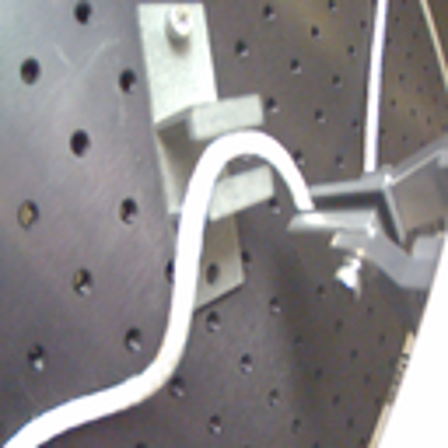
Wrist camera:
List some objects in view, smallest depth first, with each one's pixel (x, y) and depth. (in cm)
metal bracket: [187, 110]; 10.9 cm
metal screw: [180, 22]; 12.9 cm

